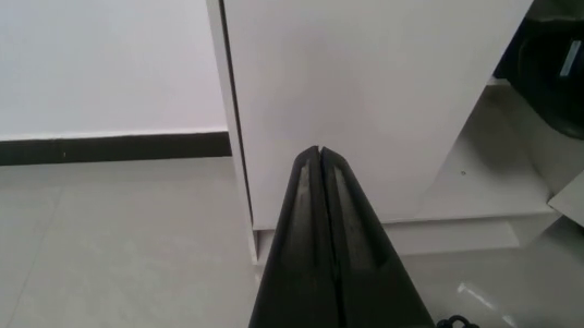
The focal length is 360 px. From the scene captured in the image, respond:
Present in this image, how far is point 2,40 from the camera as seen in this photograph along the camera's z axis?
18.33 inches

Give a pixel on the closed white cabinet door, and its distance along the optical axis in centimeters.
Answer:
(357, 72), 28.0 centimeters

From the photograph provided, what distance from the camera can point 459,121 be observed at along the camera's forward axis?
326mm

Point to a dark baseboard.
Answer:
[85, 150]

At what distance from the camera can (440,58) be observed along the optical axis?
0.28 m

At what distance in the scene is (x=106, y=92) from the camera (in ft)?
1.75

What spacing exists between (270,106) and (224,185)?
33.9cm

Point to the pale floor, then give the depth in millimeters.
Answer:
[97, 257], 528 millimeters

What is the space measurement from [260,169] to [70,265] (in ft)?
1.21

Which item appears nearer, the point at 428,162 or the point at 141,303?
the point at 428,162

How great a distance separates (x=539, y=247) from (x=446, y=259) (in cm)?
16.2

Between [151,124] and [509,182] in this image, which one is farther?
[151,124]

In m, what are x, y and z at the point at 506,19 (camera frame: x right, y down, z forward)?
(0.152, -0.103, 0.253)

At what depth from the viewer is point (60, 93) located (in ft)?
1.73

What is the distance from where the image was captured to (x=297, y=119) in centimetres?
31.1

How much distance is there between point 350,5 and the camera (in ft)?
0.79

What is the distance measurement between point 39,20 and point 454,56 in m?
0.49

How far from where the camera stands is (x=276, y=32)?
249 millimetres

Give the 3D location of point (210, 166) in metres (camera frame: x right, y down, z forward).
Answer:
(-0.144, 0.005, 0.629)

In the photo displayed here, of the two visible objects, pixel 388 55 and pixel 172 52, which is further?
pixel 172 52

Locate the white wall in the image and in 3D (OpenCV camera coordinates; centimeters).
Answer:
(74,51), at (-29.7, -15.3, 48.5)

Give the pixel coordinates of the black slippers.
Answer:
[570, 79]
